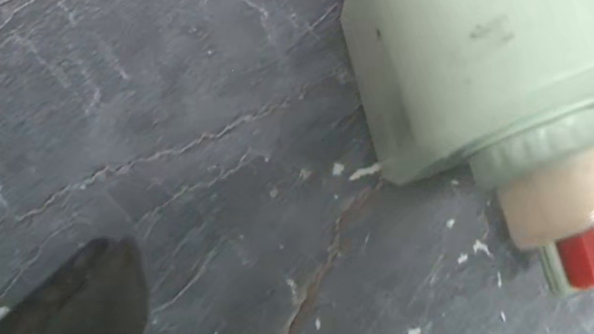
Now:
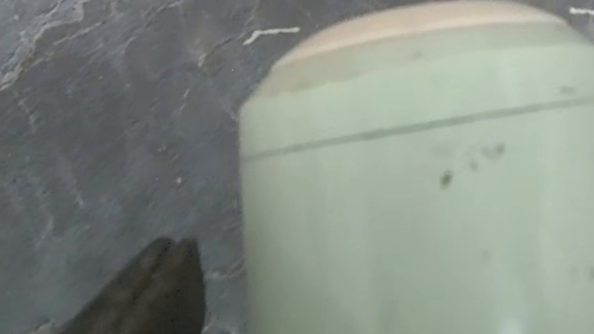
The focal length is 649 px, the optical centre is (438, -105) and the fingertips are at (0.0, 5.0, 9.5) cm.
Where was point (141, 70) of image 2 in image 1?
out of view
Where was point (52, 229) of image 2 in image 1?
[99, 98]
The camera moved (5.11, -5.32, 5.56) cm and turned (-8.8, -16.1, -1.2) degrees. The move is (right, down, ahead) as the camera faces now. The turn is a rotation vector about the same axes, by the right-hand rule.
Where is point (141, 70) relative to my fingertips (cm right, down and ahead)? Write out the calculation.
Match in image 1: out of view, so can't triangulate
Depth ≈ 16.7 cm
Right of the camera ≈ -7.6 cm
Down from the camera ≈ 4.2 cm
From the fingertips = (right, down, depth) - fingertips = (-7.6, 4.2, 16.7) - (0.0, 5.0, 9.5) = (-7.6, -0.8, 7.2) cm
Is that point where the fingertips would close? no
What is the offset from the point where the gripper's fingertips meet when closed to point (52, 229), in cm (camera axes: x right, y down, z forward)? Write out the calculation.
Match in image 1: (99, 98)
Lens distortion: small
Corrected for the turn = (99, 98) rotated by (8.8, 16.1, 1.2) degrees = (311, -26)
Parallax in x = 311 - 52 = 259 px
Pixels from centre = 311 - 438 = -127 px
Depth = (focal length · move right - pixels from centre · move ahead) / parallax = (649 · 5.11 - (-127) · 5.56) / 259 = (3316.39 - (-706.12)) / 259 = 4022.51 / 259 = 15.5 cm
Right of the camera ≈ -9.2 cm
Down from the camera ≈ 7.5 cm
From the fingertips = (right, down, depth) - fingertips = (-9.2, 7.5, 15.5) - (0.0, 5.0, 9.5) = (-9.2, 2.5, 6.0) cm
Is that point where the fingertips would close? no
